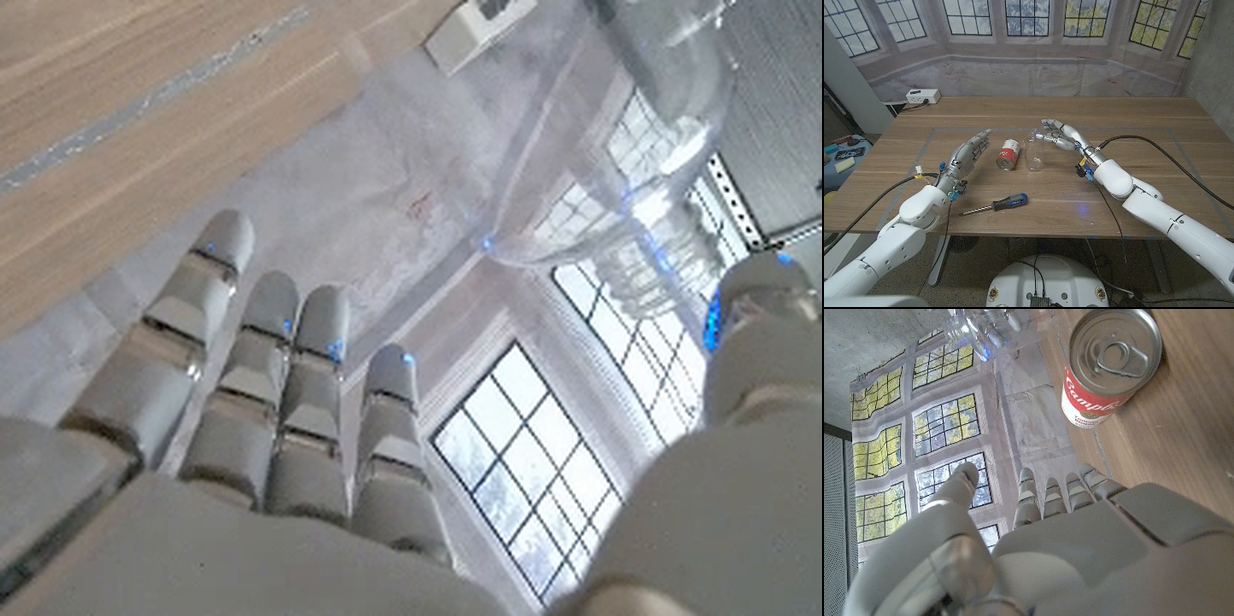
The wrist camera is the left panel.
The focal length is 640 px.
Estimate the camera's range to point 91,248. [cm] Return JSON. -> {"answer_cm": 45.0}
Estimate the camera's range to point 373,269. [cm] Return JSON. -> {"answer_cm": 68.1}
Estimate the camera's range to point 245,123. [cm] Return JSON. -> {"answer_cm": 48.3}
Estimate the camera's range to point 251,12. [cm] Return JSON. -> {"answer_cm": 32.5}
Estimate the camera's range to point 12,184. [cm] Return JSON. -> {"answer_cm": 28.1}
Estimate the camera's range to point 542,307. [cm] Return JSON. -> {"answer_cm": 78.9}
